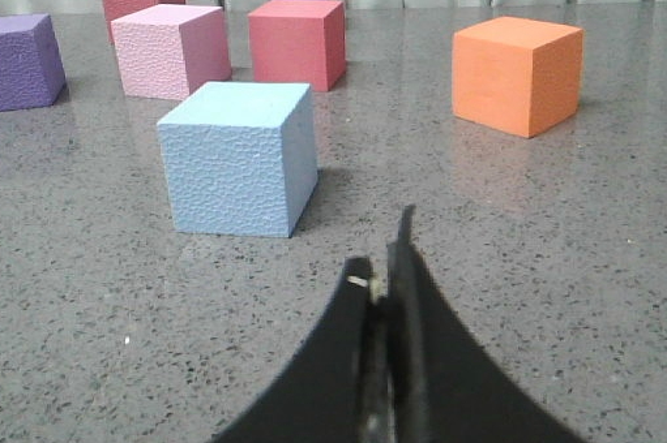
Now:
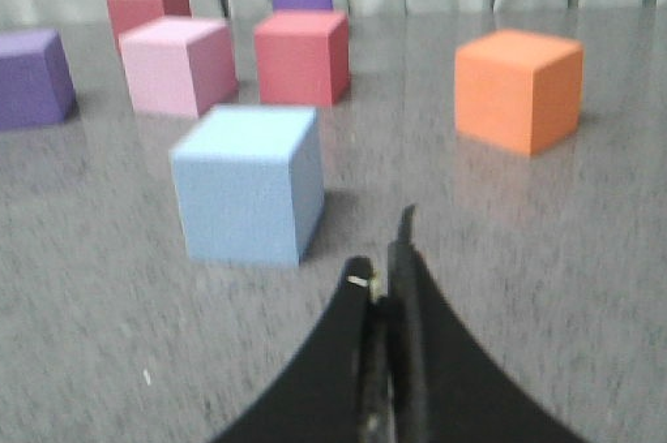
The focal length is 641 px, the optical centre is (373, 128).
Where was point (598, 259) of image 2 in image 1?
[599, 234]
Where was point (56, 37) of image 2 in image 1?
[47, 18]
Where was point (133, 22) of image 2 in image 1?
[127, 10]
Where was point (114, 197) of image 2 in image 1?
[100, 173]
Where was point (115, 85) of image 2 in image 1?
[107, 71]
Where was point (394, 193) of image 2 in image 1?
[390, 173]
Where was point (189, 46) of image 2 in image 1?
[182, 26]
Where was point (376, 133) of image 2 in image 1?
[371, 116]
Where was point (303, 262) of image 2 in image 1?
[294, 234]
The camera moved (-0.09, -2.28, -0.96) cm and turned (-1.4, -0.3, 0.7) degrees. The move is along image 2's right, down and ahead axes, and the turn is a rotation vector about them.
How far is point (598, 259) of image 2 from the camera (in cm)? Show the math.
Match in image 1: (599, 234)
Lens distortion: small
Corrected for the turn = (599, 234) rotated by (1.4, 0.3, -0.7) degrees = (603, 215)
Disparity in y = 215 − 259 = -44 px
Pixels from centre = 215 − 128 = 87 px
Depth = (focal length × move down − pixels from centre × move ahead) ÷ disparity = (641 × (-2.28) − 87 × (-0.96)) ÷ (-44) = (-1461.48 − (-83.52)) ÷ (-44) = -1377.96 ÷ (-44) = 31.3 cm
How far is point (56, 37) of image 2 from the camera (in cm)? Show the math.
Match in image 1: (47, 18)
Lens distortion: small
Corrected for the turn = (47, 18) rotated by (1.4, 0.3, -0.7) degrees = (48, 6)
Disparity in y = 6 − 37 = -31 px
Pixels from centre = 6 − 128 = -122 px
Depth = (focal length × move down − pixels from centre × move ahead) ÷ disparity = (641 × (-2.28) − (-122) × (-0.96)) ÷ (-31) = (-1461.48 − 117.12) ÷ (-31) = -1578.6 ÷ (-31) = 50.9 cm
